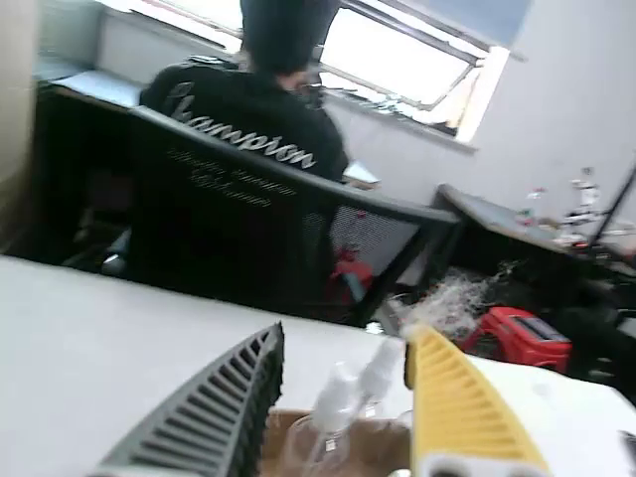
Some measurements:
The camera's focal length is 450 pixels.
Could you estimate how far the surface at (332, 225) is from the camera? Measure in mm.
Roughly 673 mm from the viewpoint.
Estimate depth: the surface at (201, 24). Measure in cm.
Somewhere near 176.5 cm.
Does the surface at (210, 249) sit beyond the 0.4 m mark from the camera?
Yes
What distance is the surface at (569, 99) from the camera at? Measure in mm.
2192 mm or so.
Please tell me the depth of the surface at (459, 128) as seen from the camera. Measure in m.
Somewhere near 2.218 m.
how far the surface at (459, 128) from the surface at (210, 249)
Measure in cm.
Around 184.0 cm, point to point.
